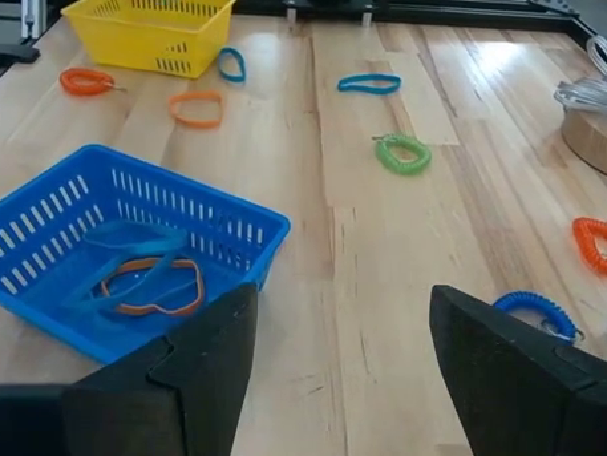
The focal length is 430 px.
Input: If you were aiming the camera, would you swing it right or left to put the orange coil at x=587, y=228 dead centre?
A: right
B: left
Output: A
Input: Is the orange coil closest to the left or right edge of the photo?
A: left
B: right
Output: B
